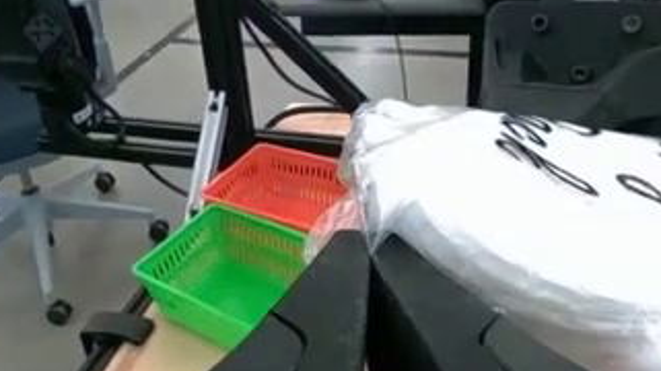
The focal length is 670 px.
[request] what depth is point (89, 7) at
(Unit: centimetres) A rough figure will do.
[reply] Roughly 170 centimetres from the viewpoint.
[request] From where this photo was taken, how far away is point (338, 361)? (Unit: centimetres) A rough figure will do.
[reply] I'd estimate 7 centimetres.
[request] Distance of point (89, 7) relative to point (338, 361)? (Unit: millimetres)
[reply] Roughly 1819 millimetres in a straight line.
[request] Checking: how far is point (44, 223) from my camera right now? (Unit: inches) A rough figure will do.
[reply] 75 inches from the camera.
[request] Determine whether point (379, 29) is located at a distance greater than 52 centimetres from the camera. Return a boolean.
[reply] true
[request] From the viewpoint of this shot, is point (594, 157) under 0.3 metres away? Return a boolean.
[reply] true
